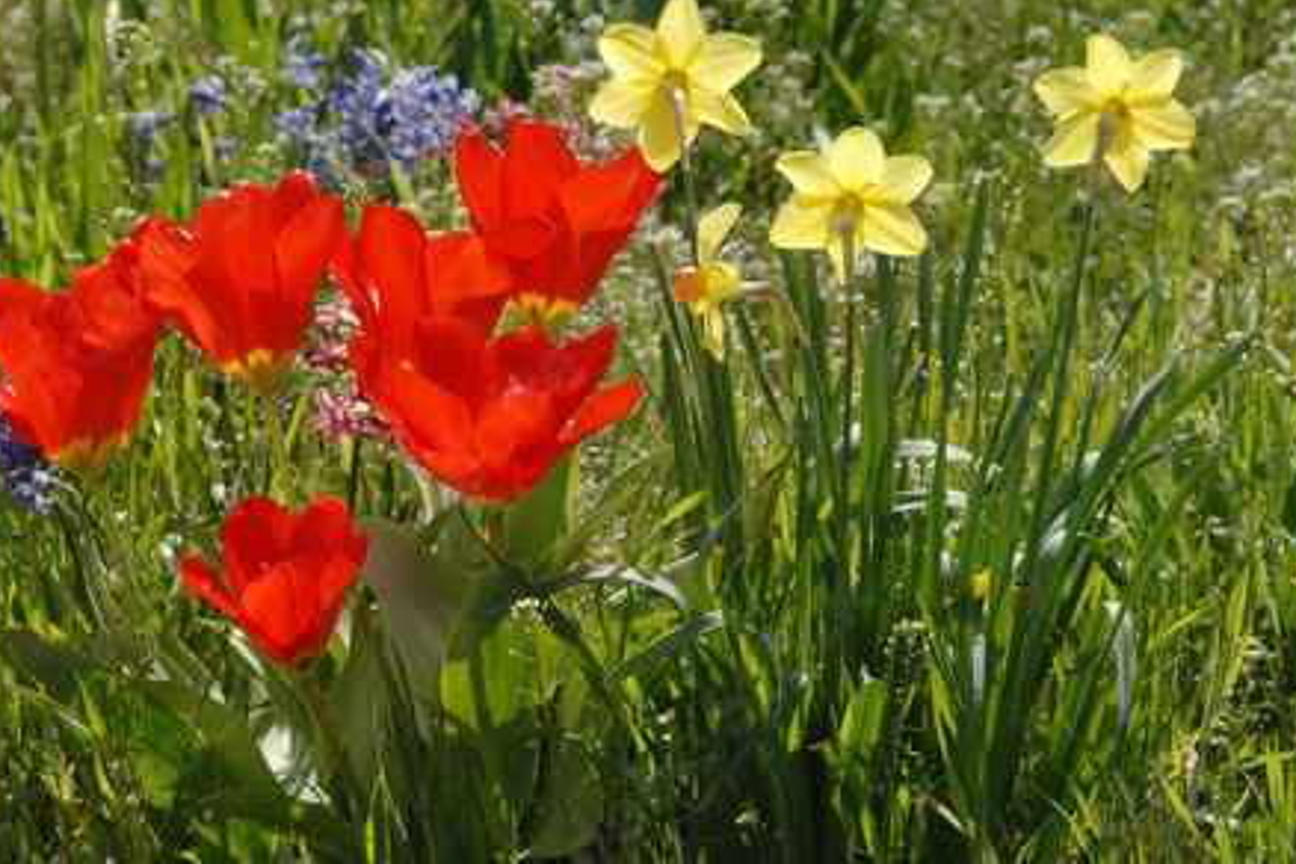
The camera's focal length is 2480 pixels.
**What's the distance from my viewpoint to the red tulip flower near (495,403)?**
34.0 inches

**Depth of the tulip stem near (119,569) from the viewer?**
38.7 inches

**What would you say the width of the daffodil stem near (1069,335) is?**
0.2 inches

**What's the range from the camera to the broad green leaf near (412,602)?**
37.8 inches

**Could you estimate how far the daffodil stem near (1069,335) is from the camera?**
36.9 inches

